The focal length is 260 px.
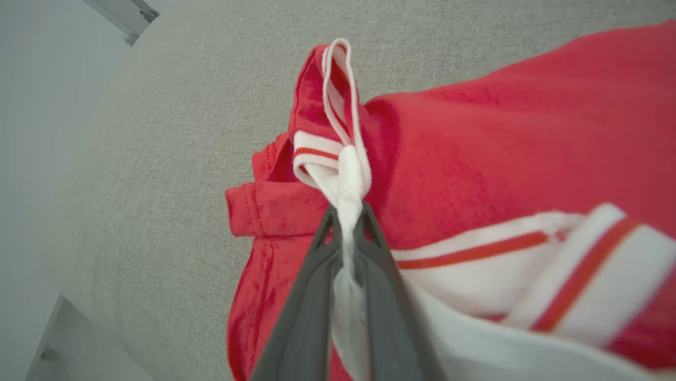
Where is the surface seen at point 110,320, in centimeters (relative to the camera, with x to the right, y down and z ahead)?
(-20.8, 12.1, 23.2)

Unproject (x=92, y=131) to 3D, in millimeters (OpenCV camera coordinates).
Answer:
(-345, -82, 357)

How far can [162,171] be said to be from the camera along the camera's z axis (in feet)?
0.808

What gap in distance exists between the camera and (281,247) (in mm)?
150

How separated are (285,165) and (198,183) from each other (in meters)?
0.103

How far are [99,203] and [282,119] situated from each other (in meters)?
0.244

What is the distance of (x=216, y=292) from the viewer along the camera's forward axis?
0.181m

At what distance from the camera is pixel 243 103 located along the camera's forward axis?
0.755 ft

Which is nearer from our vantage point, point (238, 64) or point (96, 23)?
point (238, 64)

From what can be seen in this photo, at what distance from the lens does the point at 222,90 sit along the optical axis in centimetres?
25.1

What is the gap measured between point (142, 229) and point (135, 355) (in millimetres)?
105

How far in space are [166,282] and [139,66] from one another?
334 millimetres

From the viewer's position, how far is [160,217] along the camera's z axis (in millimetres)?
227

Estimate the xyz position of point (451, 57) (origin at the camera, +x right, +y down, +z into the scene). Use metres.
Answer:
(0.074, -0.084, 0.166)

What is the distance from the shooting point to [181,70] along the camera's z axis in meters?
0.302

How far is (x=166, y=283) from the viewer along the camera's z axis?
0.676 ft

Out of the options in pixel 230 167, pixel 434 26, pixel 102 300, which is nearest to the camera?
pixel 434 26

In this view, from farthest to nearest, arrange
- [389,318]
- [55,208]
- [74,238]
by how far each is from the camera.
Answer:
1. [55,208]
2. [74,238]
3. [389,318]

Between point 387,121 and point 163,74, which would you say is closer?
point 387,121

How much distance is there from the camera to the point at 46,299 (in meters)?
0.736

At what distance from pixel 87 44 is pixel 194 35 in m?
0.850

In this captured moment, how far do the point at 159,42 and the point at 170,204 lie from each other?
295 millimetres
